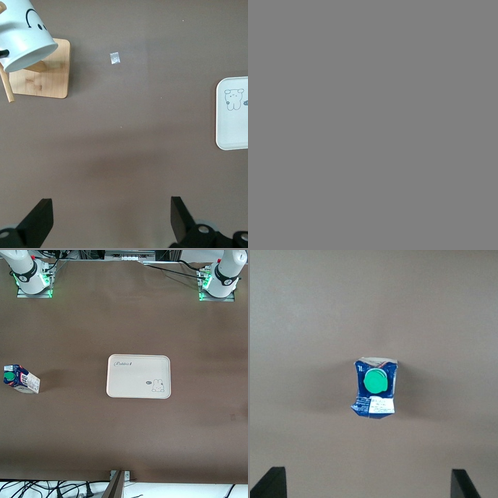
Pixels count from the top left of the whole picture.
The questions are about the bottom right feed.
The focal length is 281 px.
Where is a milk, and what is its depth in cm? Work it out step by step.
Position in the image: (374, 389)
Opposite edges: (357, 387), (394, 389)
Size in pixels = sqrt((394 - 357)**2 + (389 - 387)**2) = 37 px
Actual size ~ 5.1 cm
Depth = focal length * actual size / size in pixels = 281 * 5.1 / 37 = 38.7 cm
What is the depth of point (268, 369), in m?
0.583
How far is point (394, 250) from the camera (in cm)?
55.9
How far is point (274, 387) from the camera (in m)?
0.586
